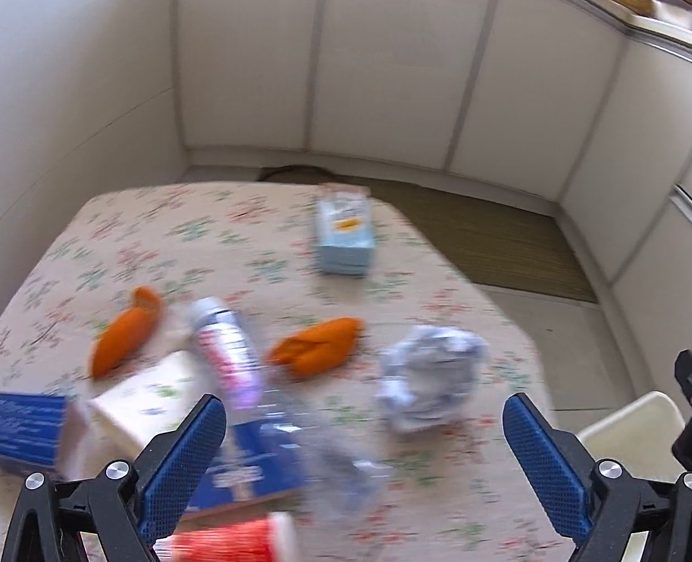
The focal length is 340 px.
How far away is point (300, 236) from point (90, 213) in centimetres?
32.6

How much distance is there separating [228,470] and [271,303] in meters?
0.153

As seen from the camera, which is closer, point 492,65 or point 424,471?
point 424,471

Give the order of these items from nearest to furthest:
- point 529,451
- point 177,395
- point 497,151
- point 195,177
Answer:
point 529,451, point 177,395, point 497,151, point 195,177

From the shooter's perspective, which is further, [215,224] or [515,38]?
[515,38]

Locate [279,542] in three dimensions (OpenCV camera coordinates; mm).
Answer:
(-37, 133, 137)

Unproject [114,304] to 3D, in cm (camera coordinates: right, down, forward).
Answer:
(-22.6, 1.8, 27.8)

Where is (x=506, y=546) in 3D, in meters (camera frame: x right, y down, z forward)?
(0.111, 0.186, 0.167)

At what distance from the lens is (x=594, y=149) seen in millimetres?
737

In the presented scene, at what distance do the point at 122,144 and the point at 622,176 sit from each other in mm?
1207

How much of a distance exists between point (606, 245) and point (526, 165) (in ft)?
1.097

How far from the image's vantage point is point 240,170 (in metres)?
0.975

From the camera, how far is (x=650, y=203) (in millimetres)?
526

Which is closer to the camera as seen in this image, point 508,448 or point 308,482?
point 308,482

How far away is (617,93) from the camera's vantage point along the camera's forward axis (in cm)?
60.2

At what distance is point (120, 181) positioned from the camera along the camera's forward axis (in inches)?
25.77

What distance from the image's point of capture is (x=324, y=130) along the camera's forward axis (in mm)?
872

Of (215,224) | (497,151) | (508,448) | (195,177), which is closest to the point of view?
(508,448)

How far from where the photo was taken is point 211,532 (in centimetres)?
13.3

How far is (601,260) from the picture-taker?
70.8 centimetres

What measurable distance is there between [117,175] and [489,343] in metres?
0.804

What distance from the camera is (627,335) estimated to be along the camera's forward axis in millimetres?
593

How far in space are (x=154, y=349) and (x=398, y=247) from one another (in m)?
0.270
